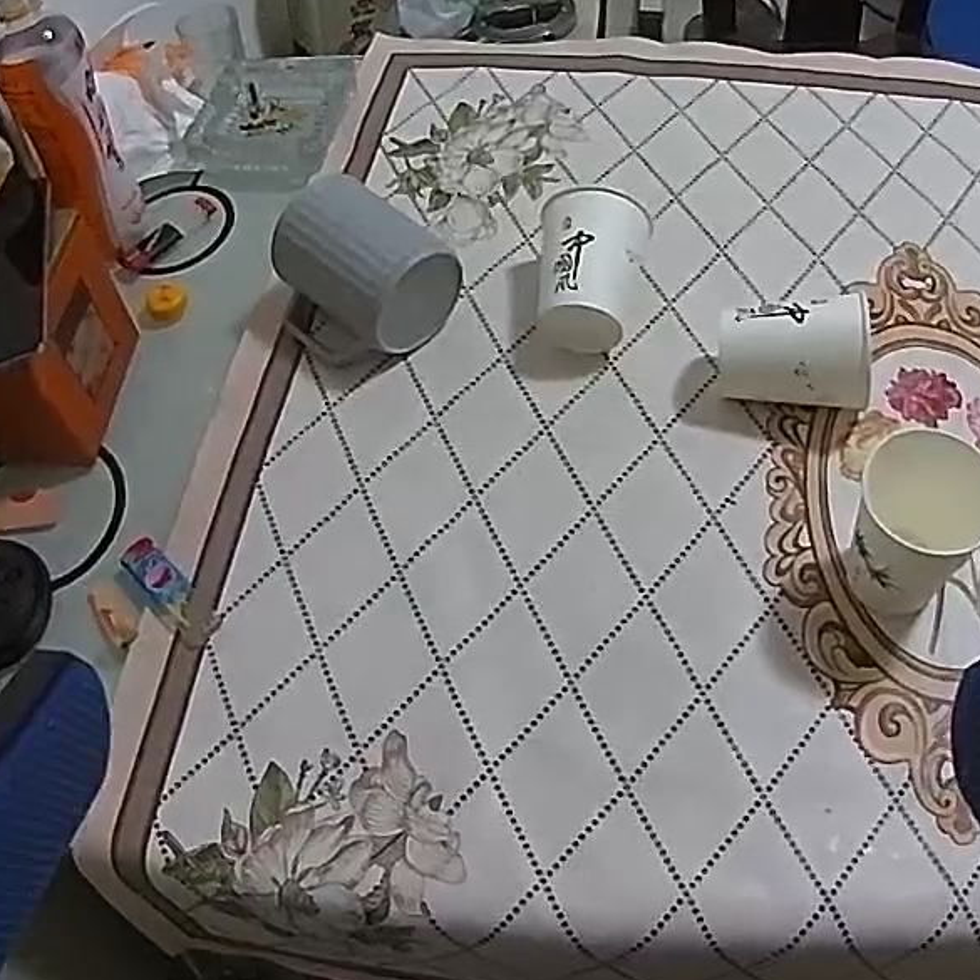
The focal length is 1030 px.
From the viewpoint of someone standing in front of the camera but facing away from the lens, on which side, right or left, does the grey cup at (x=381, y=275) sit relative to the white paper cup at (x=930, y=495)?

Left.

An arrow drawn on the photo from the white paper cup at (x=930, y=495) to the grey cup at (x=381, y=275) points which way horizontally, left or right?

Left.

